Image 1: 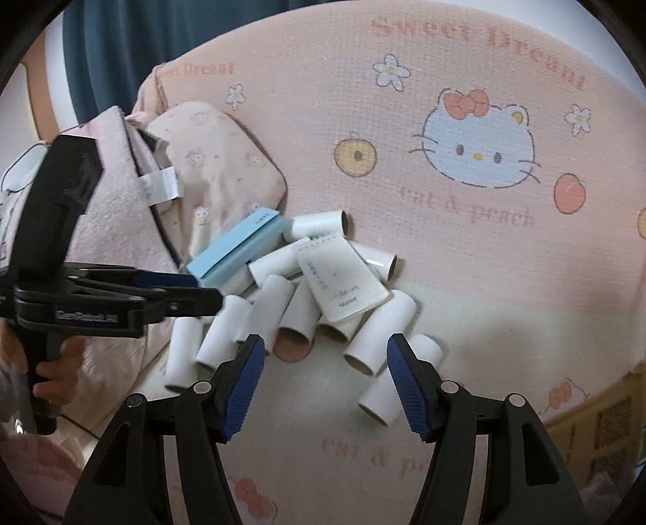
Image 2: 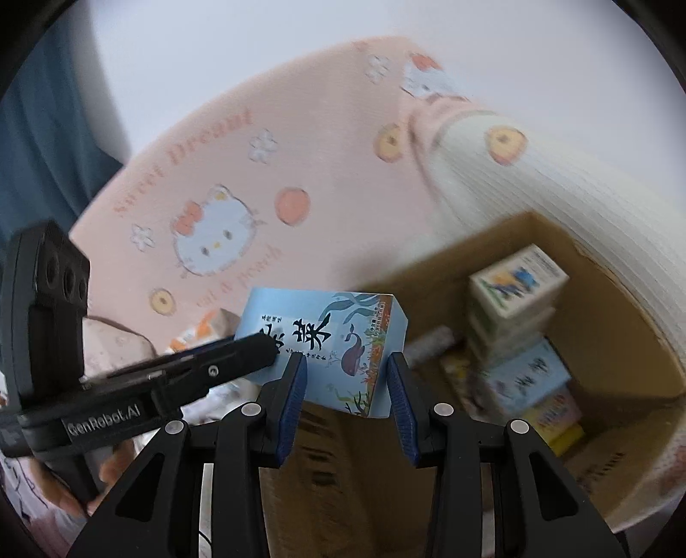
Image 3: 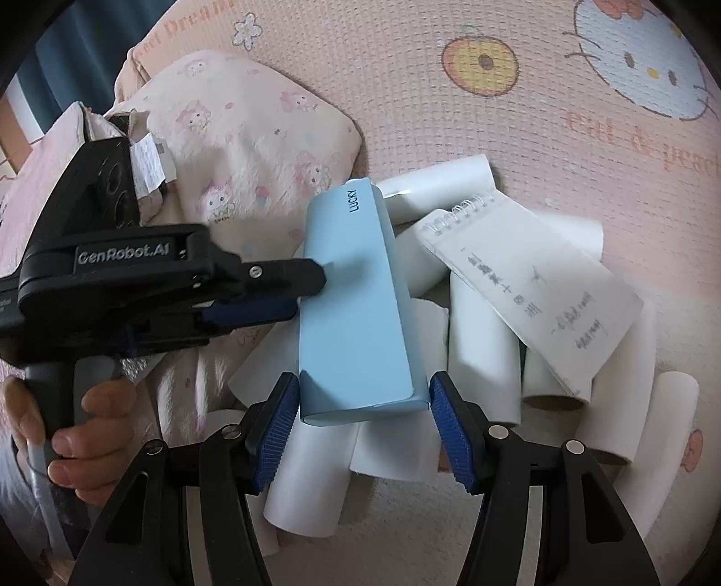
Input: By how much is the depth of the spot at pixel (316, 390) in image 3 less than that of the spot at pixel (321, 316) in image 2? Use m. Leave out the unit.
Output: 0.031
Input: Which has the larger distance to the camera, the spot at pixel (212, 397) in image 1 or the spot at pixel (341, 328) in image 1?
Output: spot at pixel (341, 328) in image 1
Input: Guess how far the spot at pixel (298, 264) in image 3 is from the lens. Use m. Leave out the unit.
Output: 0.122
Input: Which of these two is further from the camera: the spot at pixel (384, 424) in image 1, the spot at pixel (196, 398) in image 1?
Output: spot at pixel (384, 424) in image 1
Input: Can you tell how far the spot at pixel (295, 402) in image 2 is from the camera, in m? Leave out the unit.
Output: 0.085
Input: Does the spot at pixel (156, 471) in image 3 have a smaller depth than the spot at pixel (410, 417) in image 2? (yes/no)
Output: Yes
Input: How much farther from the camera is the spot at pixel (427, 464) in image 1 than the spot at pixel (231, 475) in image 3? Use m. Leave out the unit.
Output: 0.130
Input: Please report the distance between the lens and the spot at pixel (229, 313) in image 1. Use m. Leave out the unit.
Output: 0.254
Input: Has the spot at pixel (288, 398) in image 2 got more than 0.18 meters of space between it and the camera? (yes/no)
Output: No
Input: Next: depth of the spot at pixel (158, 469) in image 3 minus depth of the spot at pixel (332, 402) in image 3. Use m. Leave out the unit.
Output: -0.052
